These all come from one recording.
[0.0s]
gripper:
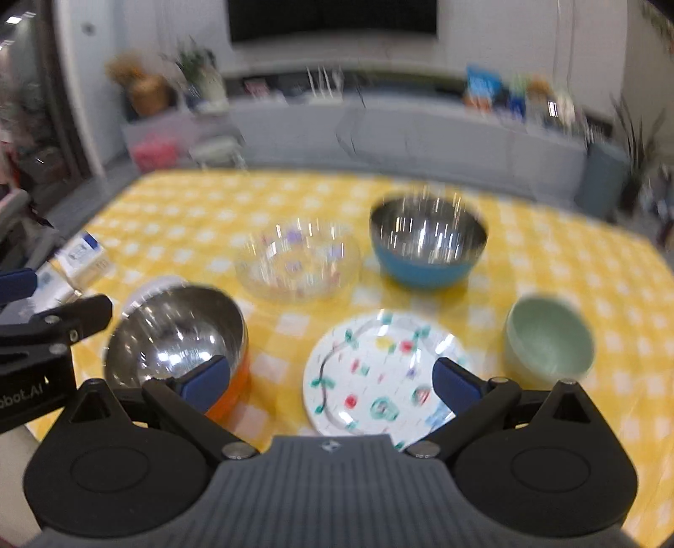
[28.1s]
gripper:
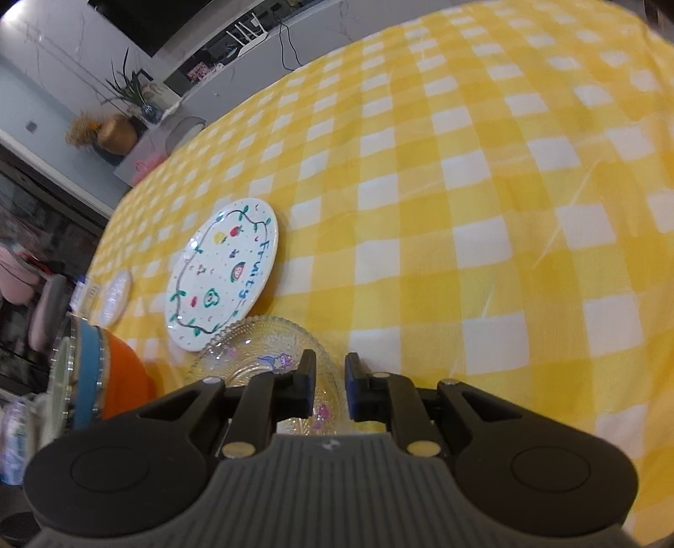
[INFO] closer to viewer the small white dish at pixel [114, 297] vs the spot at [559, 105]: spot at [559, 105]
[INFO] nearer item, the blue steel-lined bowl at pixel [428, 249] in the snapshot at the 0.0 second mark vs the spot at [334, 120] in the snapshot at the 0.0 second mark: blue steel-lined bowl at pixel [428, 249] in the snapshot at the 0.0 second mark
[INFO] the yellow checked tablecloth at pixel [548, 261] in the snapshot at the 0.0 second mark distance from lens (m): 0.36
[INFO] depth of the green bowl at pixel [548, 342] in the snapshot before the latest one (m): 0.25
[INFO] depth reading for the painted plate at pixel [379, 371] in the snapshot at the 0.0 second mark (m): 0.26
